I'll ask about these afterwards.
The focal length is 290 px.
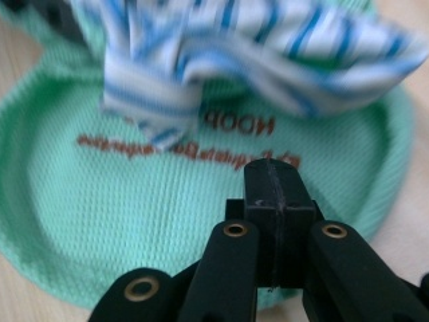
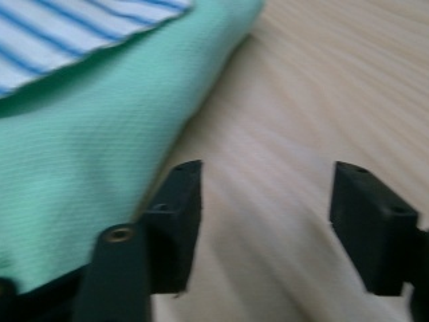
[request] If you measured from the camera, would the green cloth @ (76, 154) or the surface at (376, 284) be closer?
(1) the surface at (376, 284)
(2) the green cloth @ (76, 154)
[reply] 1
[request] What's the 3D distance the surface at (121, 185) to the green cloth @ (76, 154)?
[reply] 16 mm
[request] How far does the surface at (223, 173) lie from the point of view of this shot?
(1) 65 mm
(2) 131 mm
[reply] 2
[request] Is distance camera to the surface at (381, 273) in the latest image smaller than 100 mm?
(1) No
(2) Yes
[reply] 2
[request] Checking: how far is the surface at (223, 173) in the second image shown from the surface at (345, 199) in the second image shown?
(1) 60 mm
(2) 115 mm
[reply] 1
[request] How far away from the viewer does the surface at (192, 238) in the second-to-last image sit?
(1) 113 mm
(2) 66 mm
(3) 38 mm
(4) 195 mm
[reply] 1
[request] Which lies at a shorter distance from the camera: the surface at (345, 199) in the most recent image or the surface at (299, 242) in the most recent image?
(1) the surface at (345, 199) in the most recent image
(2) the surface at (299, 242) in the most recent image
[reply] 1
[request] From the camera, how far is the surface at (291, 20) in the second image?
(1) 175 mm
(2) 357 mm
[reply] 1
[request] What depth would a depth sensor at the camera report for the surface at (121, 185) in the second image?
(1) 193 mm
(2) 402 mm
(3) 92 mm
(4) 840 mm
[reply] 3
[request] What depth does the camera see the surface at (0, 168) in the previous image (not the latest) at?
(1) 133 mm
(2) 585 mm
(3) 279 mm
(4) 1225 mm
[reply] 1
